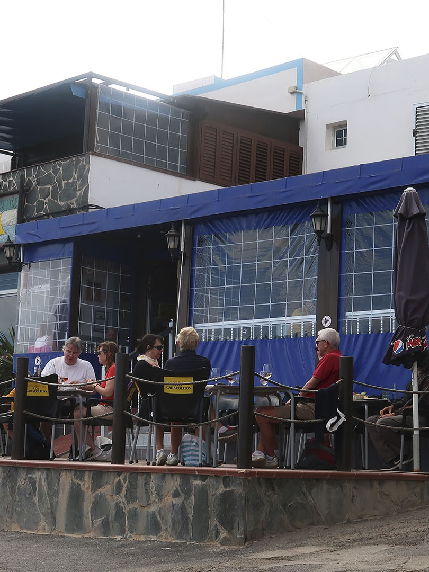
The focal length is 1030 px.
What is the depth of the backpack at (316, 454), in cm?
939.8
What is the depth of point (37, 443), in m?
10.703
